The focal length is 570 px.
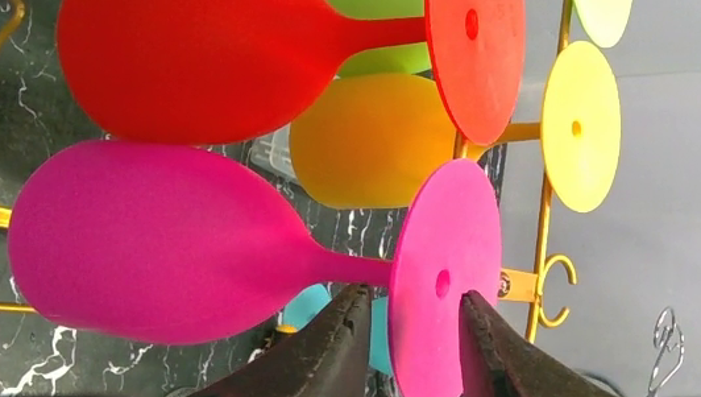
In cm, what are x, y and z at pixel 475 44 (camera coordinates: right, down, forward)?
(4.0, -4.9, 18.2)

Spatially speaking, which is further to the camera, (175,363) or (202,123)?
(175,363)

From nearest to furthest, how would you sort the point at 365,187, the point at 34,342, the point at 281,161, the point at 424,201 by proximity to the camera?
the point at 424,201, the point at 365,187, the point at 34,342, the point at 281,161

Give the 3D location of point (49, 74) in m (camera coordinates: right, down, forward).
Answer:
(-0.200, -0.083, 0.412)

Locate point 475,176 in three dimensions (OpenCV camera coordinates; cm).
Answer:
(3.8, -0.7, 17.2)

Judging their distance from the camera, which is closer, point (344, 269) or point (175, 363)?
point (344, 269)

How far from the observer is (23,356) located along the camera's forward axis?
1.321 feet

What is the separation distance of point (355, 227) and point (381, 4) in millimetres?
391

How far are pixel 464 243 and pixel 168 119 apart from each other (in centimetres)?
12.9

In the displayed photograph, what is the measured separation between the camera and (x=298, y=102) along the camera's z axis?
225mm

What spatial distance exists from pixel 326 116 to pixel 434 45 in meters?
0.18

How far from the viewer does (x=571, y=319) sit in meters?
0.92

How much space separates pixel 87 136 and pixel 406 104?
253mm

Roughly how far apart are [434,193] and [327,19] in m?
0.09

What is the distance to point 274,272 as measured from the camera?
199mm

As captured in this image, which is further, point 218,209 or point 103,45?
point 103,45

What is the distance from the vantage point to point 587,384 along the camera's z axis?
0.255 feet

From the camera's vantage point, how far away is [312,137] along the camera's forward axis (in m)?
0.33

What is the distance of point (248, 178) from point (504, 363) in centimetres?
14.7

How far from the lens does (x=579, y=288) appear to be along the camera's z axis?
91.8 centimetres

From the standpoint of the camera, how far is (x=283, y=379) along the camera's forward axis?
0.08m

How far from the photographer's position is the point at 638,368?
2.748 ft

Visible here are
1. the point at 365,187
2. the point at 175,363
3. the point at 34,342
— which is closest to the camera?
the point at 365,187
